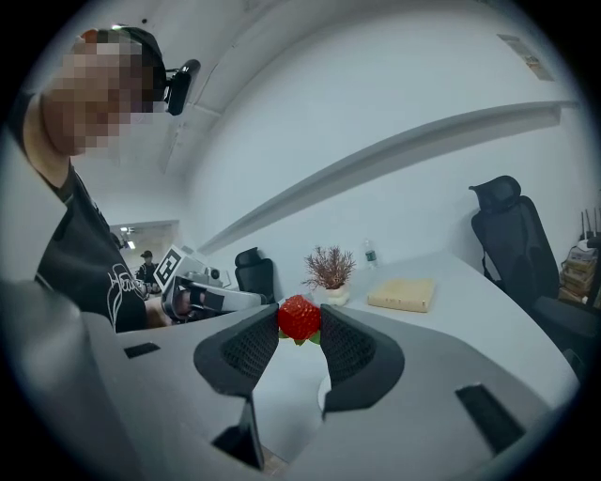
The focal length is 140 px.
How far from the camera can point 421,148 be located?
638 millimetres

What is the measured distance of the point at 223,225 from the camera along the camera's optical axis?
5.193 ft

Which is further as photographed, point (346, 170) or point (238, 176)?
point (238, 176)

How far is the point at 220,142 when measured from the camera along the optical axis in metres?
1.479

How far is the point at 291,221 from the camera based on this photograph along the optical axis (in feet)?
4.018

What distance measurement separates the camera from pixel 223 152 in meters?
1.457

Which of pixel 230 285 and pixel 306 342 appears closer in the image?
pixel 306 342

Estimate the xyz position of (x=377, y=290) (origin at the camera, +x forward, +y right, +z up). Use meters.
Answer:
(0.490, 0.300, -0.205)

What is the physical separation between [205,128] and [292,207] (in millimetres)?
2008

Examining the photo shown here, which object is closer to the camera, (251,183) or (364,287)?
(364,287)

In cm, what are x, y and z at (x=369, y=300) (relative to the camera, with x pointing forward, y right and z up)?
(48.1, 26.2, -23.6)

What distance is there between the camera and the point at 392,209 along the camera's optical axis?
0.804 meters

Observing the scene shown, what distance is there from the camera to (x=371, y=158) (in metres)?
0.811

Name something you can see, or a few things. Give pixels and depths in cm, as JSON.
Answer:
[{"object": "strawberry", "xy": [299, 318], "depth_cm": 9.8}]

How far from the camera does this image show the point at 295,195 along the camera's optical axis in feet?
3.820

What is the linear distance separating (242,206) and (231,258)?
2.873 ft

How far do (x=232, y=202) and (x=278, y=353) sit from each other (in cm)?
146.3

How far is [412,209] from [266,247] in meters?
1.291
